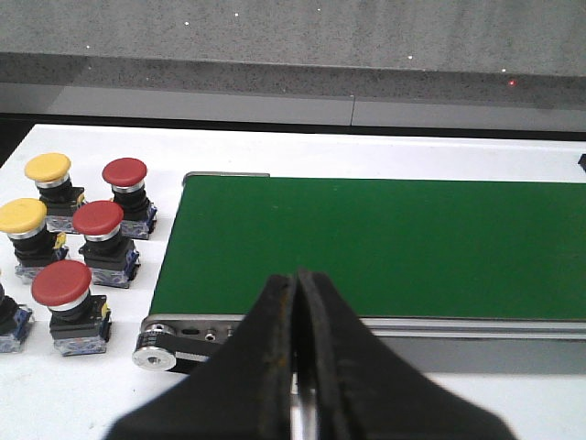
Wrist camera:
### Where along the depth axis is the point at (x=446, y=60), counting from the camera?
I'd say 55.4 cm.

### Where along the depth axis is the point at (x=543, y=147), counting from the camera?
I'd say 59.3 cm.

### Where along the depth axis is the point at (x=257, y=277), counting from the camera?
I'd say 32.9 cm.

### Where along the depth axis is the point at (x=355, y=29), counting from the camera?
I'd say 61.9 cm.

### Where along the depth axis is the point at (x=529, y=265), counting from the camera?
I'd say 34.6 cm.

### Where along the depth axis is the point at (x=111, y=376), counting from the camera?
I'd say 34.0 cm.

